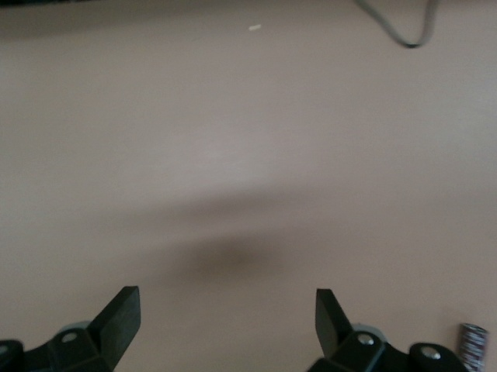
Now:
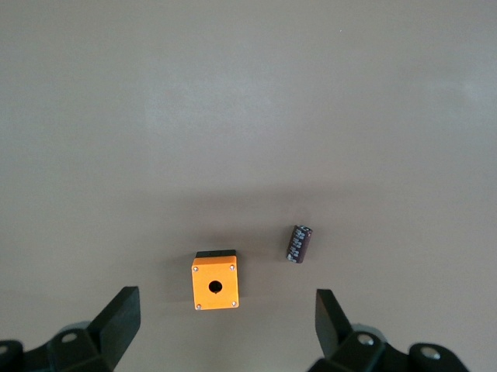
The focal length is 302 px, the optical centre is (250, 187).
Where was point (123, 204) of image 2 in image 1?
[262, 332]
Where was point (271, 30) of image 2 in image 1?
[409, 110]
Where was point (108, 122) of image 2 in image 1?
[237, 237]
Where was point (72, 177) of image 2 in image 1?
[199, 309]
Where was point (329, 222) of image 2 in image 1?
out of view
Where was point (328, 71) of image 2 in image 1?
[474, 145]
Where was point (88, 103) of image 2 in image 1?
[213, 219]
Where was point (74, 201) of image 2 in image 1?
[202, 338]
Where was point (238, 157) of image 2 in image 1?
[389, 255]
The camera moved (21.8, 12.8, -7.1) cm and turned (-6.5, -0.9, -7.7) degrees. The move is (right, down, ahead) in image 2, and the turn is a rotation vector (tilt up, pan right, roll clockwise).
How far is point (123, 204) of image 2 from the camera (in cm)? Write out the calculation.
Same point in image 1: (262, 332)
Lens distortion: small
Without the rotation = (262, 332) rotated by (6.5, 0.9, 7.7) degrees = (250, 293)
Shift in x = 250 - 123 = 127 px
Pixels from centre = 250 - 250 = 0 px
Depth = (focal length * move right - pixels from centre * move ahead) / shift = (302 * 21.8 - 0 * (-7.1)) / 127 = (6583.6 - 0) / 127 = 6583.6 / 127 = 51.8 cm
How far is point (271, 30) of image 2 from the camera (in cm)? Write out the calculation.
Same point in image 1: (409, 110)
Lens distortion: small
Without the rotation = (409, 110) rotated by (6.5, 0.9, 7.7) degrees = (432, 95)
Shift in x = 432 - 271 = 161 px
Pixels from centre = 432 - 250 = 182 px
Depth = (focal length * move right - pixels from centre * move ahead) / shift = (302 * 21.8 - 182 * (-7.1)) / 161 = (6583.6 - (-1292.2)) / 161 = 7875.8 / 161 = 48.9 cm
